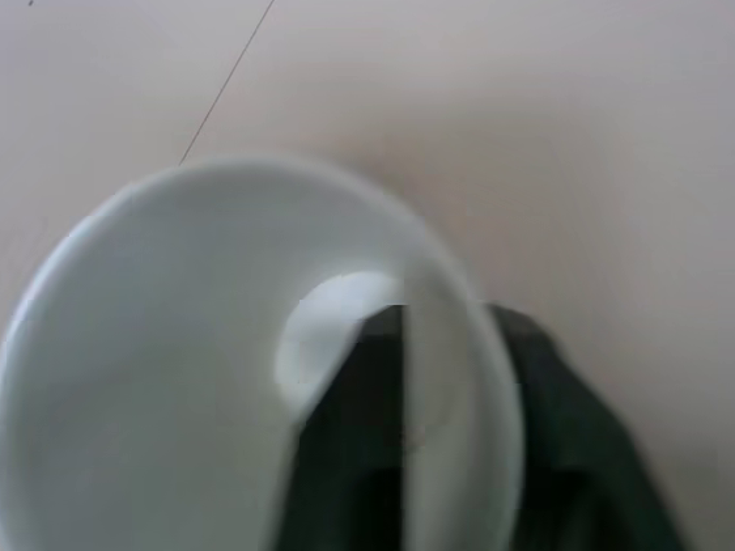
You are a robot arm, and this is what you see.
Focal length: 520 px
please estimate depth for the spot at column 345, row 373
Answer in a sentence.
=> Seen from the camera, the spot at column 345, row 373 lies at a depth of 3 inches.
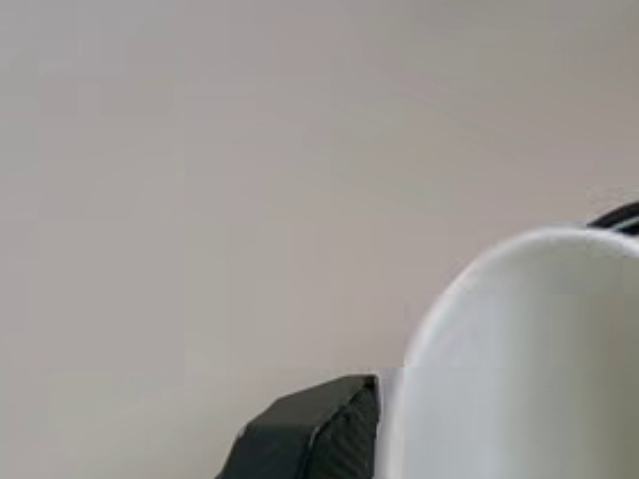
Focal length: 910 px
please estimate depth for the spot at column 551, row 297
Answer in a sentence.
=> Seen from the camera, the spot at column 551, row 297 lies at a depth of 5 inches.
